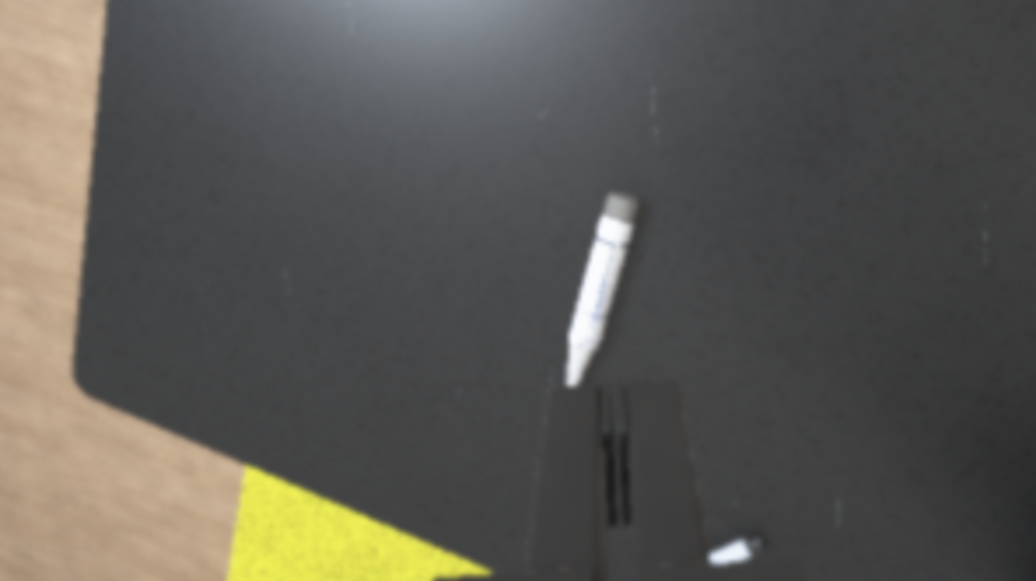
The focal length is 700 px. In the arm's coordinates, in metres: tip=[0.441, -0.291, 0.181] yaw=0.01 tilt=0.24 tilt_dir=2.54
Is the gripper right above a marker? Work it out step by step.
Marker: at (600, 281)
Going straight down, the gripper lands at: (700, 200)
Error right in the image ≈ -0.050 m
Error up in the image ≈ -0.038 m
Image right, in the arm's axes = (cos(yaw), sin(yaw)) = (cos(0.01), sin(0.01)) = (1.000, 0.010)
Image up, in the arm's axes = (-sin(yaw), cos(yaw)) = (-0.010, 1.000)
Move = error right × image right + error up × image up = -0.050 × (1.000, 0.010) + (-0.038) × (-0.010, 1.000) = (-0.050, -0.038) m
New position = tip + move = (0.441, -0.291) + (-0.050, -0.038) = (0.391, -0.329) m
Length of the move = √((-0.050)² + (-0.038)²) = 0.063 m
Lined up (within 0.02 m)? 0.063 ≥ 0.02, so no
